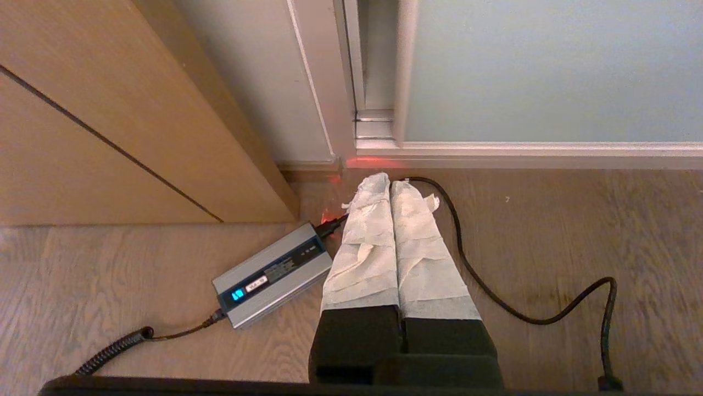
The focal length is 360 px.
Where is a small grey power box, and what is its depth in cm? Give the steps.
Location: (291, 264)
Endpoints: (221, 308), (324, 245)
Apparent size = √((324 − 221)² + (308 − 245)²) = 121 px
Actual size ≈ 22.1 cm
Depth = focal length × actual size / apparent size = 360 × 22.1 / 121 = 65.8 cm
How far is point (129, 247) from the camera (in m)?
0.776
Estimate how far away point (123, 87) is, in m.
0.344
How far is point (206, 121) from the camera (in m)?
0.396
